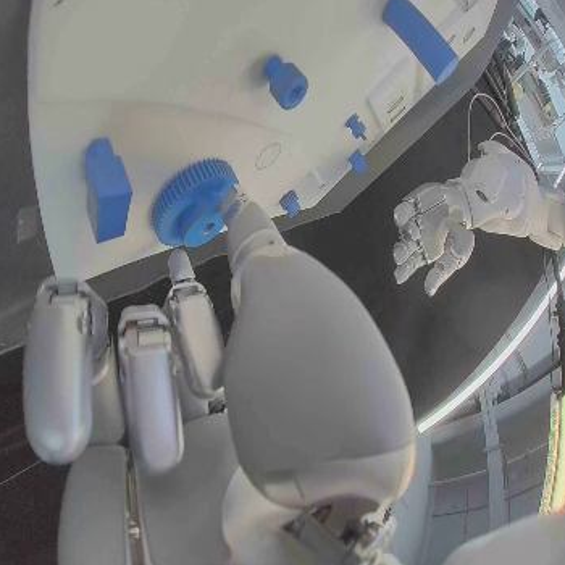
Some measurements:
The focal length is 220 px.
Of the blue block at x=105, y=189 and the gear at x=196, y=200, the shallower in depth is the blue block.
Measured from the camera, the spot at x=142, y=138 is 0.07 metres away.
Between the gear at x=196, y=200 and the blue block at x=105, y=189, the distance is 0.06 metres.
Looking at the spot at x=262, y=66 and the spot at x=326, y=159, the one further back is the spot at x=326, y=159.
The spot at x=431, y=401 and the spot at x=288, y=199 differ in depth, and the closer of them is the spot at x=288, y=199.
